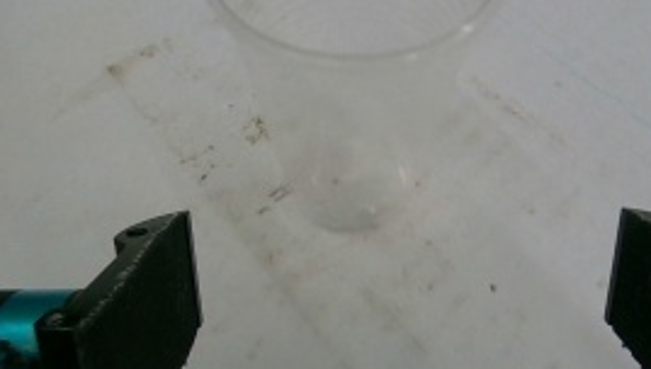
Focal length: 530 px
Input: Is distance camera to point (x=598, y=273) smaller than 8.9 cm?
A: Yes
B: No
Output: B
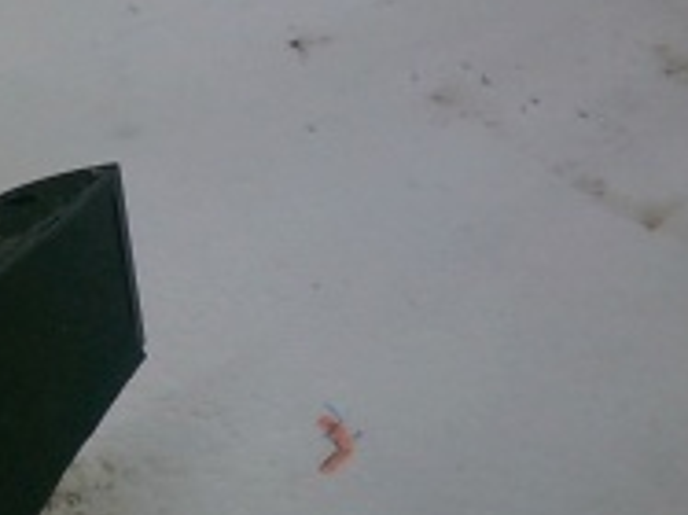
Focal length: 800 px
Input: Is distance camera to point (x=318, y=310) smaller than 10 cm?
A: Yes
B: No
Output: B
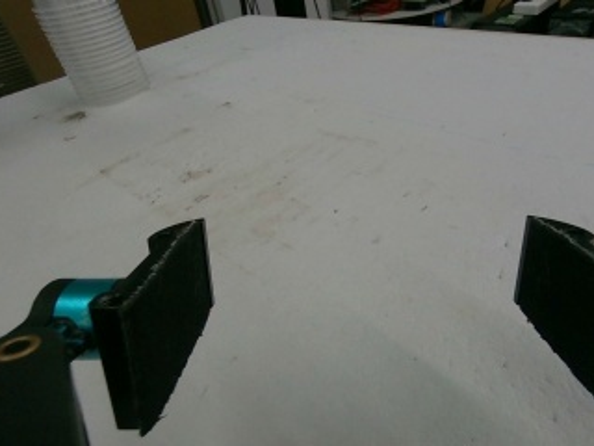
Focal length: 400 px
Input: Is distance camera to point (x=223, y=428) smaller than 30 cm?
A: No
B: Yes
Output: B
